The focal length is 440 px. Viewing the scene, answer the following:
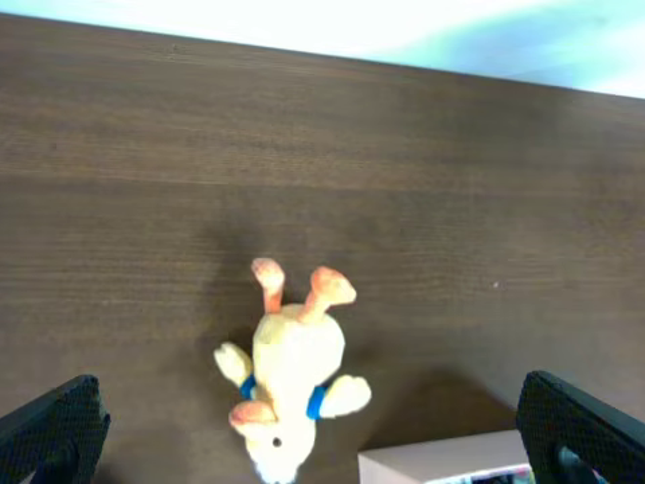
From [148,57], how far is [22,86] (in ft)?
0.346

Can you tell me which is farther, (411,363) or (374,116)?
(374,116)

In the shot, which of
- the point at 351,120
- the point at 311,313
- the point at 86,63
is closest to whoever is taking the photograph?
the point at 311,313

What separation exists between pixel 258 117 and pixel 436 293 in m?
0.234

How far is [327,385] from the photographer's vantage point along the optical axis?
357 mm

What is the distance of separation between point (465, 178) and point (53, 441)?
1.451 ft

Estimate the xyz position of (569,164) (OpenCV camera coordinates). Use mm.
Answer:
(287, -90, 509)

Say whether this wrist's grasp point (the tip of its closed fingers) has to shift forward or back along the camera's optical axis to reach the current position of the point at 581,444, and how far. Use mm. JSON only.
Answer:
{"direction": "back", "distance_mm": 20}

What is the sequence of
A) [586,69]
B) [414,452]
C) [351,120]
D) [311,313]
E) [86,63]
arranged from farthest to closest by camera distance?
[586,69], [351,120], [86,63], [414,452], [311,313]

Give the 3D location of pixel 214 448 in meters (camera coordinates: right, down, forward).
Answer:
(-0.080, 0.153, 0.320)

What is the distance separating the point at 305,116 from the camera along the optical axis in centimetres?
42.2

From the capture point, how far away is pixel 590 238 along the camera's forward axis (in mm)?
487

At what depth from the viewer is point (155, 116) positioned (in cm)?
37.7

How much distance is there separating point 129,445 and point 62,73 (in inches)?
12.02

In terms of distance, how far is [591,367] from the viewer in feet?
1.442

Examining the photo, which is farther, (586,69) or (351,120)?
(586,69)

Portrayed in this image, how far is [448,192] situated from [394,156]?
0.219ft

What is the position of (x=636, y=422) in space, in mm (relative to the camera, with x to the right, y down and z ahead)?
(50, 29, 70)

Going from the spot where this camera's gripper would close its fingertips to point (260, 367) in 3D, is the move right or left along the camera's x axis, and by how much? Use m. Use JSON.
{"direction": "left", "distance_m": 0.041}

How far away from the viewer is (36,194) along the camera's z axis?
33.1 centimetres

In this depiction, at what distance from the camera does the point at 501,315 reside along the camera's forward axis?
1.396 feet

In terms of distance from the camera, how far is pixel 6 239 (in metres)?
0.317

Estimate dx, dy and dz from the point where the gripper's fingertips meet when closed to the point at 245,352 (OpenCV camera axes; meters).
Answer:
(-0.059, 0.054, 0.251)

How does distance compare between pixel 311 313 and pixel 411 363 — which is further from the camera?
pixel 411 363

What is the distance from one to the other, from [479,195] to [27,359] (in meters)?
0.424

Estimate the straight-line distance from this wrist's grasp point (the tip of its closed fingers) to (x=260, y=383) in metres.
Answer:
0.223

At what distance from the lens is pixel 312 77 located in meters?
0.437
